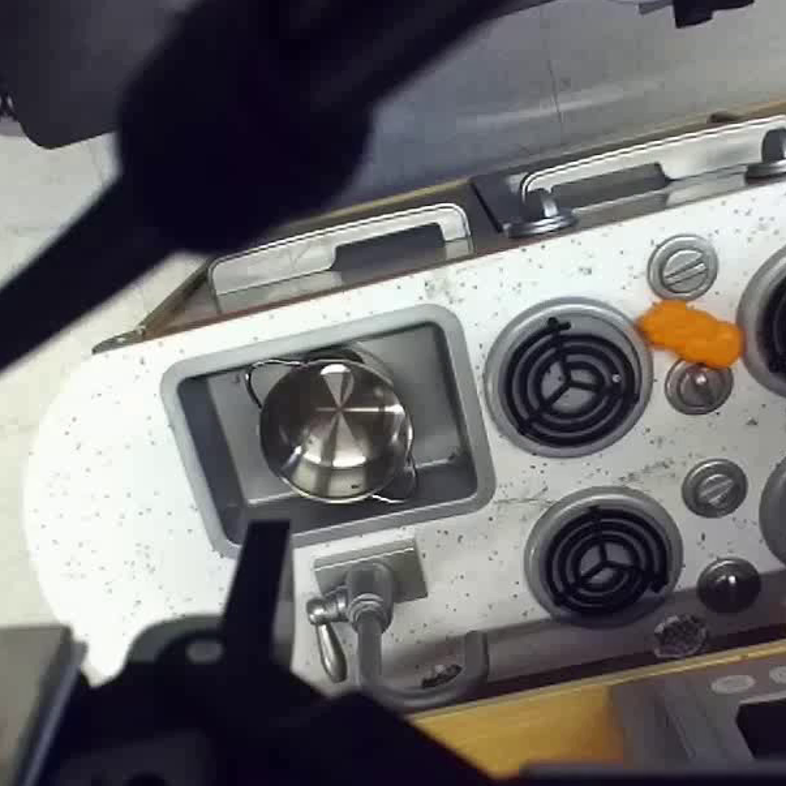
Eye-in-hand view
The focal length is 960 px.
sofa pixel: No sofa in this image
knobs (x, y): (683, 267)
